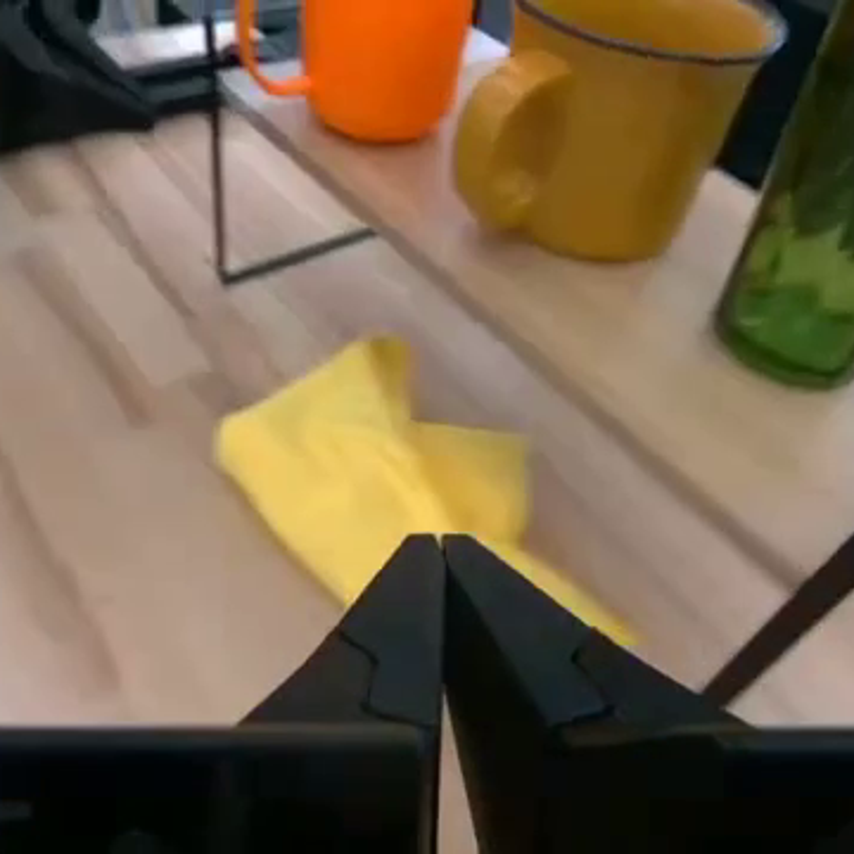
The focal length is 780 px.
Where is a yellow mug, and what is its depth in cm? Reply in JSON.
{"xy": [596, 119], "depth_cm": 29.8}
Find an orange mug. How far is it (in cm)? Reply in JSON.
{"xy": [385, 46], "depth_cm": 36.0}
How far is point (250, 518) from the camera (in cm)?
41.9
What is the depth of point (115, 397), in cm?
46.7
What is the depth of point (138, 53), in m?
0.751
